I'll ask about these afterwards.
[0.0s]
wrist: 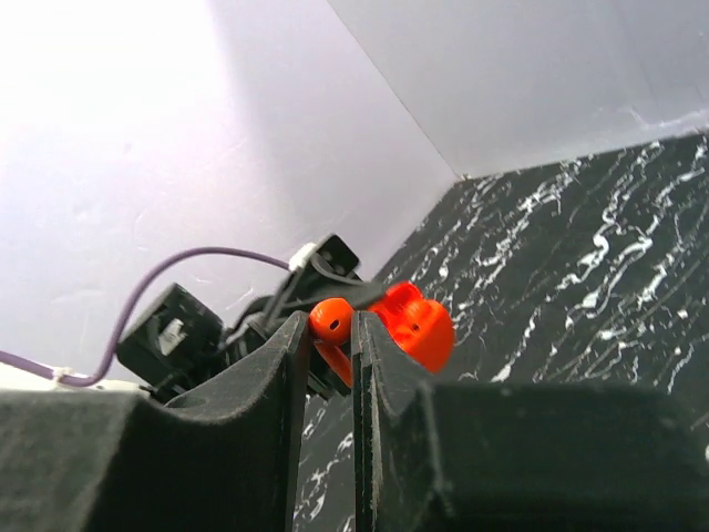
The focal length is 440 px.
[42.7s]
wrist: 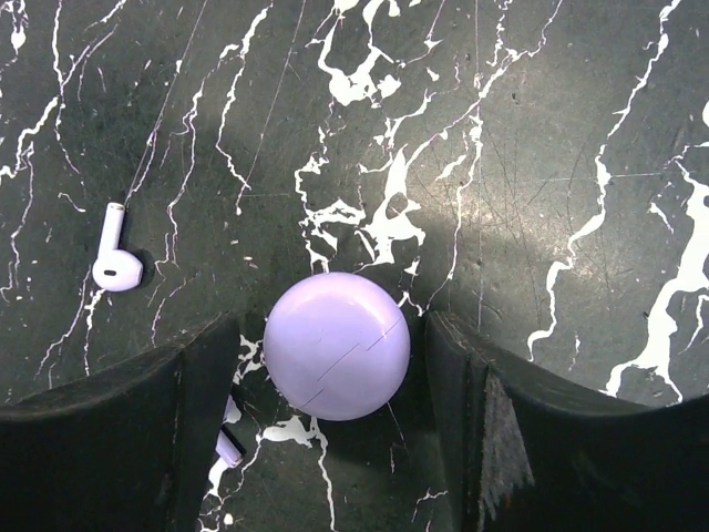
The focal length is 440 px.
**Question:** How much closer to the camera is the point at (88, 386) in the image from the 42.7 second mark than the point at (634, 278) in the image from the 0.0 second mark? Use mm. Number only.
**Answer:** 313

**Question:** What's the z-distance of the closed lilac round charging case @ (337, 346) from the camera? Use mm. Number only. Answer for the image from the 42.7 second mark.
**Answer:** 138

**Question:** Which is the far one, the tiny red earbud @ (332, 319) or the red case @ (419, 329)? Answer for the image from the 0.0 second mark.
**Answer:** red case

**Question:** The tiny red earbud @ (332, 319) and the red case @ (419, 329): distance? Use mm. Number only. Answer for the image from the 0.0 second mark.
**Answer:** 109

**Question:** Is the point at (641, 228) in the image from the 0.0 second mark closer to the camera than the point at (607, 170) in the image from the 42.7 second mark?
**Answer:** no

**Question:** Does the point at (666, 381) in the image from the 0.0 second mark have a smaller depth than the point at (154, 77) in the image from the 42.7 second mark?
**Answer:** no

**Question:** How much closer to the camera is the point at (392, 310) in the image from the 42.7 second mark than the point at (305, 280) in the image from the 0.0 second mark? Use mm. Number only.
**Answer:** 189

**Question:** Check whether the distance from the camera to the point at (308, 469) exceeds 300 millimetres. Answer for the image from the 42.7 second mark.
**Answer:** no

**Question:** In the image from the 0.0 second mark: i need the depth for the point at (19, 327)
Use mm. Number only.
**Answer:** 585

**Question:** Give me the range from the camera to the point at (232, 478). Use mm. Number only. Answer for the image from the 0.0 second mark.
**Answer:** 52

